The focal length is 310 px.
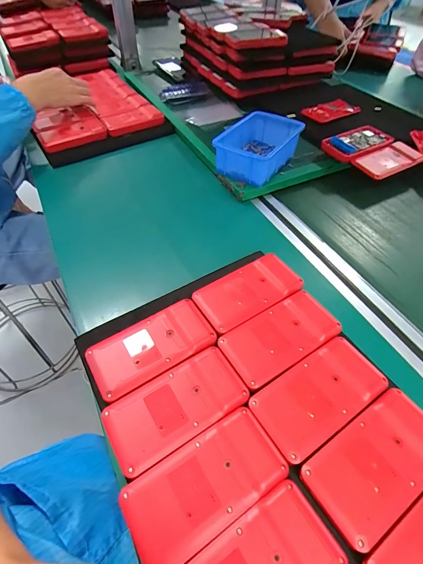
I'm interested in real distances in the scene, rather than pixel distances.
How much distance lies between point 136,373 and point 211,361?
0.072 m

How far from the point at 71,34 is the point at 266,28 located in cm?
58.1

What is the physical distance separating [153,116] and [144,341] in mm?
517

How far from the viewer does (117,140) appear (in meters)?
0.631

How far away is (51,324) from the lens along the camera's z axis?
125.4 cm

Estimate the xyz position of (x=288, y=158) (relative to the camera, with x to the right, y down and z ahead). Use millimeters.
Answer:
(134, -215, 546)

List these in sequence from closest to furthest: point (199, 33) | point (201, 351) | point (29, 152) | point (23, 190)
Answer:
point (201, 351), point (29, 152), point (199, 33), point (23, 190)

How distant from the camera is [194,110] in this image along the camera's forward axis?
67.5 centimetres

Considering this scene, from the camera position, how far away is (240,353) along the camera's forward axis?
308 mm

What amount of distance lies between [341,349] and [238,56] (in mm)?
687

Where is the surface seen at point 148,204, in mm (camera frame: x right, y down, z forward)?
(-138, -170, 686)

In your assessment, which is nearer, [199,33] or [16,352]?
[199,33]

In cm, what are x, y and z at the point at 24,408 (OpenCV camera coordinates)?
(-62.4, 42.3, 104.2)

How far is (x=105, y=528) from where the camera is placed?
0.273m

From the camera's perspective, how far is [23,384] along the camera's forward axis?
40.83 inches

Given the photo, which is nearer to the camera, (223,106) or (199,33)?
(223,106)

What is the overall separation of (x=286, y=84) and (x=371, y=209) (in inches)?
16.62

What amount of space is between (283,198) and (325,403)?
1.122 feet

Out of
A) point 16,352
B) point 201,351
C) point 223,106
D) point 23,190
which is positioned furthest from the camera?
point 16,352

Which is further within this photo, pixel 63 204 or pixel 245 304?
pixel 63 204

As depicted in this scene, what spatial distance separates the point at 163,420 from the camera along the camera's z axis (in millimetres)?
266

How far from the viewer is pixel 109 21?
1.696 metres

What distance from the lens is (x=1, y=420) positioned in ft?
3.351
